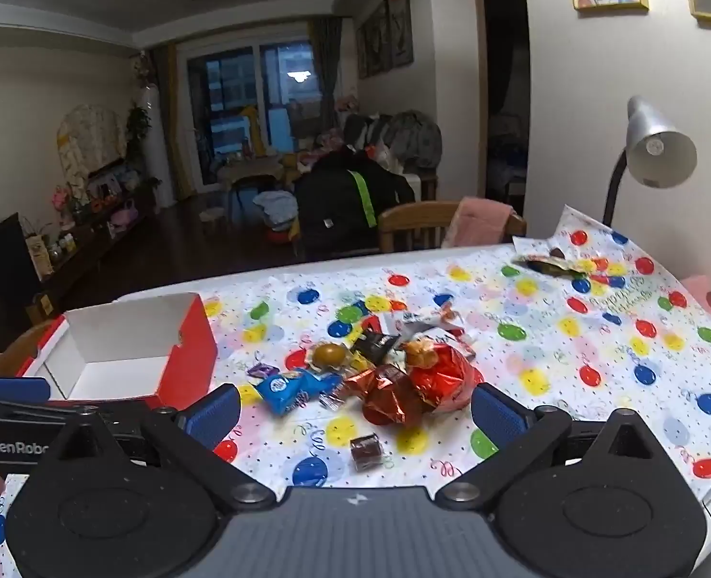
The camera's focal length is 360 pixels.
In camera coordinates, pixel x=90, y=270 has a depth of 264 cm.
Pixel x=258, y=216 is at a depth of 337 cm.
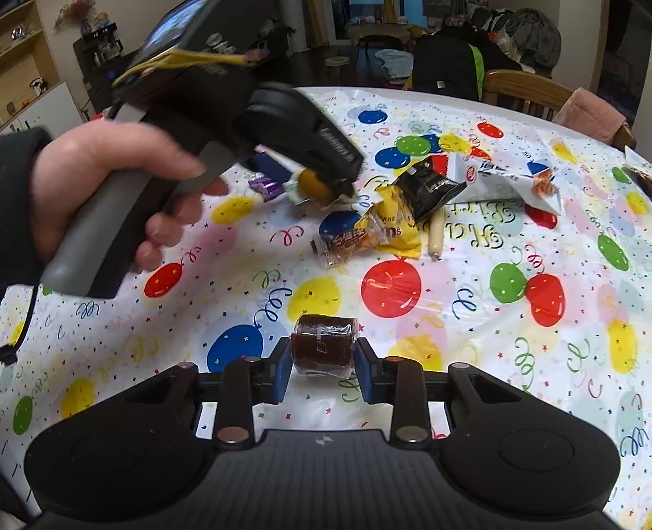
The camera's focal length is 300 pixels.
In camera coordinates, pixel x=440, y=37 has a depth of 128 cm.
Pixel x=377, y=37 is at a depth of 246 cm.
